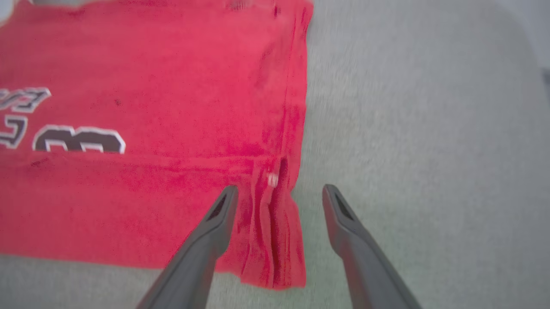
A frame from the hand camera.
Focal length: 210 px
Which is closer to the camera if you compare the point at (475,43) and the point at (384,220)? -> The point at (384,220).
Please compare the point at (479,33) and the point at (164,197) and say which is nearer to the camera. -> The point at (164,197).
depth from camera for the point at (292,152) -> 153 millimeters.
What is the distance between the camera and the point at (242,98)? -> 162 millimeters.
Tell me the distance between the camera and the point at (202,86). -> 166 millimeters.
